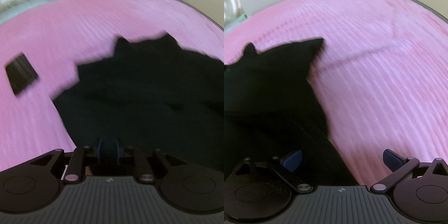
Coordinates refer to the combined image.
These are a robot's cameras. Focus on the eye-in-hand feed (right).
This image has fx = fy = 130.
Looking through the camera, point (337,110) is about 224 millimeters away.
The photo places point (391,139) at a depth of 193 millimeters.
The distance from the camera to the pink bedspread near (393,94) is 226 millimeters.
The z-distance from the camera to the black garment near (260,103) is 204 millimeters.
The straight-line distance between point (397,59) and the black garment near (260,103) is 305 millimeters.
From the camera, point (278,85) is more distant than point (419,208) by 182 millimeters.
Seen from the camera, point (397,59) lies at a depth of 263 millimeters.
Of point (347,122) and point (333,169), the shallower in depth is point (333,169).
